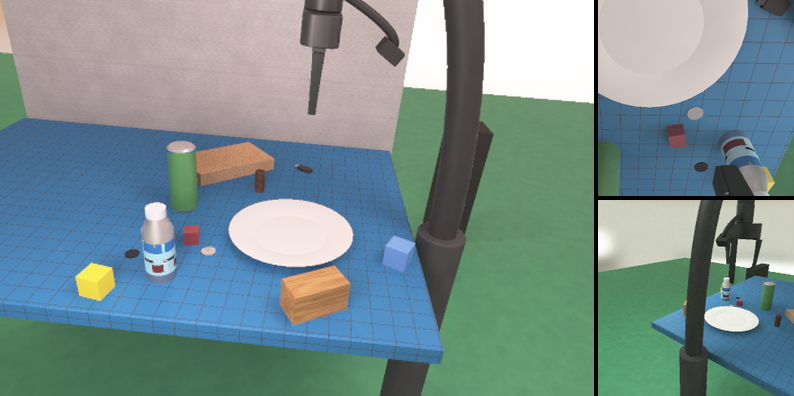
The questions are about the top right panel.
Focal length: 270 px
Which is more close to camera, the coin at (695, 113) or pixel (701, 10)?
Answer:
Pixel (701, 10).
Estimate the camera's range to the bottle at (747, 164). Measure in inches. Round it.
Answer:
Approx. 16 inches.
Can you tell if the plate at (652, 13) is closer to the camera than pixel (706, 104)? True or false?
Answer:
True.
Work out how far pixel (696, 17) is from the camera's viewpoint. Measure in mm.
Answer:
Approx. 337 millimeters.
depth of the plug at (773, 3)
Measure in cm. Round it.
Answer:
Approx. 34 centimeters.
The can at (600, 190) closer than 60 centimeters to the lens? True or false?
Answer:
True.
